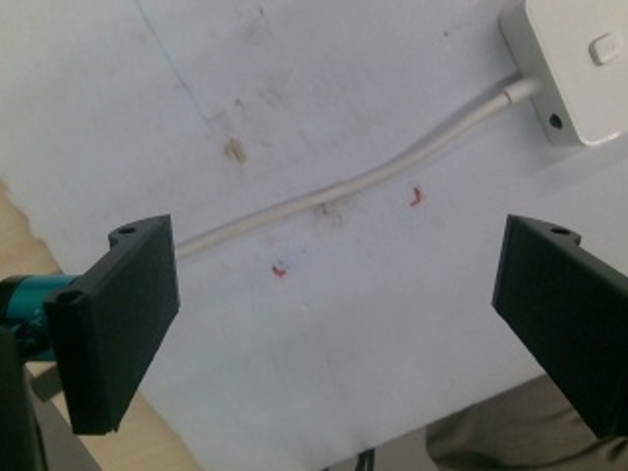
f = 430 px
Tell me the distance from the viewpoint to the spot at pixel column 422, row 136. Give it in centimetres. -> Approximately 25.2 centimetres.
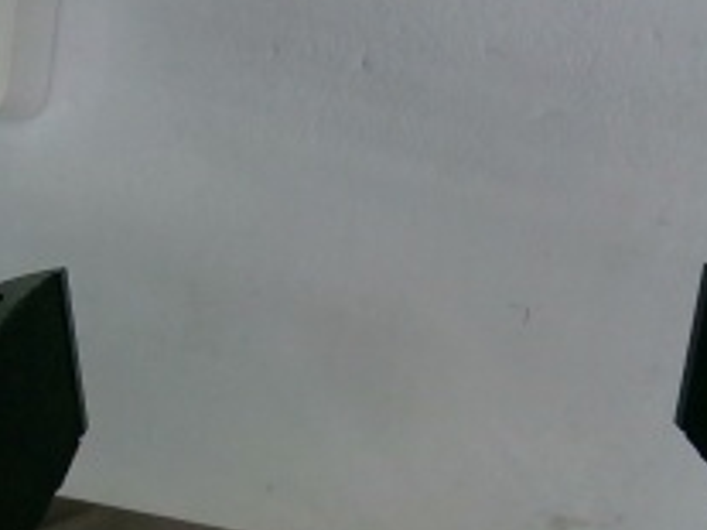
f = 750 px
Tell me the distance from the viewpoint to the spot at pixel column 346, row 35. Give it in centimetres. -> Approximately 23.9 centimetres.
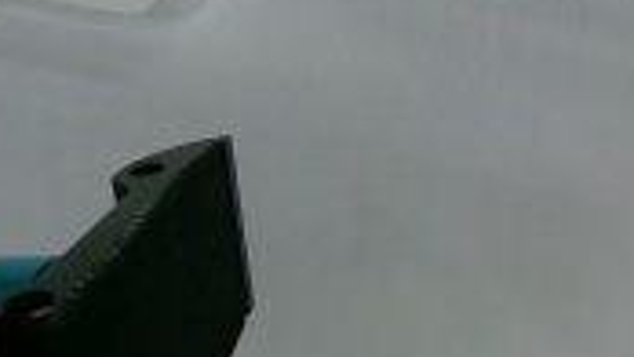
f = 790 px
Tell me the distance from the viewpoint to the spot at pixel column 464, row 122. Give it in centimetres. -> Approximately 23.7 centimetres.
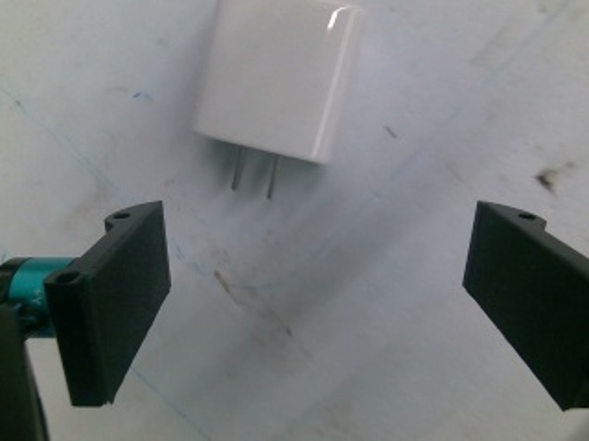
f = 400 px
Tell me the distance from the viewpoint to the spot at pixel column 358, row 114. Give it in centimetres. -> Approximately 14.7 centimetres.
